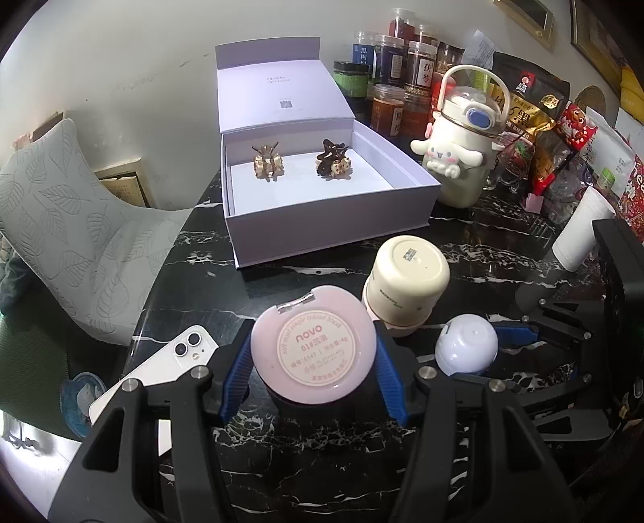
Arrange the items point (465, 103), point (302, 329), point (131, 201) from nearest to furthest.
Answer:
1. point (302, 329)
2. point (465, 103)
3. point (131, 201)

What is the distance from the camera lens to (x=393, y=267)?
148mm

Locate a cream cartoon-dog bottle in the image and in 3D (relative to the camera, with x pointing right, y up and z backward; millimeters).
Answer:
[463,161], at (169, 110, -230)

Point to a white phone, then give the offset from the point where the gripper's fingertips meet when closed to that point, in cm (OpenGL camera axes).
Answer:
[161,365], offset (-11.8, -4.9, -2.1)

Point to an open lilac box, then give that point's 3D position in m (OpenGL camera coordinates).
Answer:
[322, 225], at (0.007, 0.030, -0.225)

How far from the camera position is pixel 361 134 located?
0.37 metres

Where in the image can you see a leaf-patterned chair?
(60,225)

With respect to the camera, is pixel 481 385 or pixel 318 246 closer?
pixel 481 385

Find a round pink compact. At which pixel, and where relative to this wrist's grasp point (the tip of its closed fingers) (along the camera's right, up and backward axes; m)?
[313, 341], offset (0.000, -0.001, 0.029)

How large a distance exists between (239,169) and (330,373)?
34.0 centimetres

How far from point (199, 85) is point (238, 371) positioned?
27.76 inches

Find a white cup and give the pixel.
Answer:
(578, 229)

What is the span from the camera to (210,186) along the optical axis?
330 mm

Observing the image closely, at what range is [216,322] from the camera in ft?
0.62

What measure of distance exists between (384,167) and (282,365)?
0.32 meters

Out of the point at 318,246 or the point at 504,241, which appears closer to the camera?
the point at 318,246

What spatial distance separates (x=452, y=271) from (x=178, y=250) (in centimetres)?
29.6

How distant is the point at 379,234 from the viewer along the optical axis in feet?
0.85

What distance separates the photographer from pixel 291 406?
148 mm

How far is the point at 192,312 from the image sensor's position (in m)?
0.19

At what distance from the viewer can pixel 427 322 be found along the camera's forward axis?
0.635ft

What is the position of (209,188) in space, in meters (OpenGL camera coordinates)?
(-0.152, 0.101, -0.324)

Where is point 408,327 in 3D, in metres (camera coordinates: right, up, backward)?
(0.068, -0.051, -0.167)
